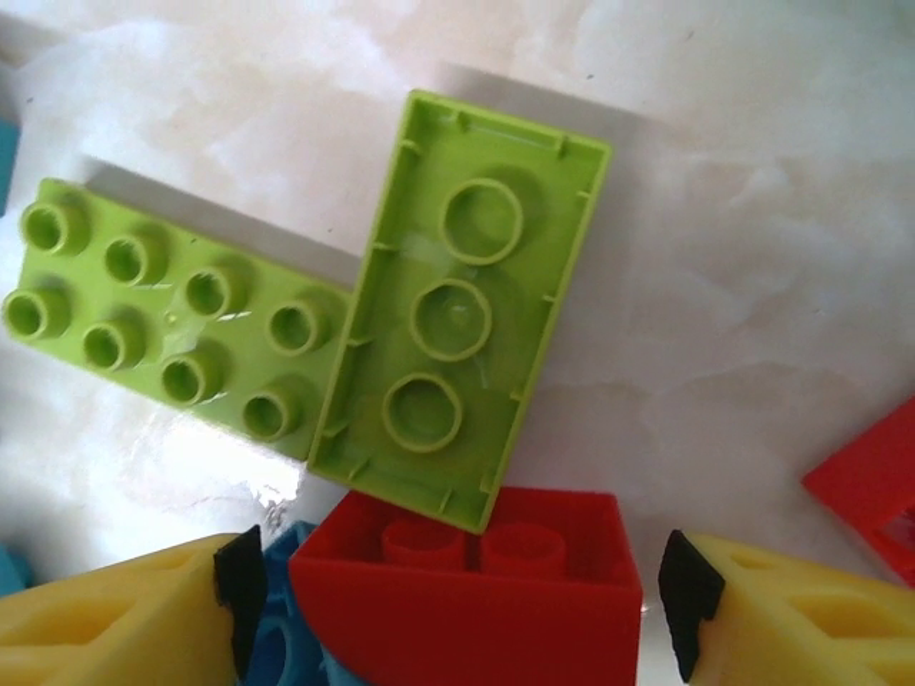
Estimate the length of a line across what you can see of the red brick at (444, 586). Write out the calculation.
Actual span ≈ 4.8 cm
Opposite edges: (293, 586), (639, 586)
Apparent span = 639 - 293 = 346 px
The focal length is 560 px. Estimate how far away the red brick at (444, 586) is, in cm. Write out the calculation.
Distance from the camera = focal length * actual span / apparent span = 560 * 4.8 / 346 = 7.8 cm
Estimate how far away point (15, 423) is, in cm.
11.9
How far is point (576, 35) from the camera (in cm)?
9.2
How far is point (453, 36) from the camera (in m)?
0.095
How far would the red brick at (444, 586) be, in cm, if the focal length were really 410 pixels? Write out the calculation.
Distance from the camera = focal length * actual span / apparent span = 410 * 4.8 / 346 = 5.7 cm
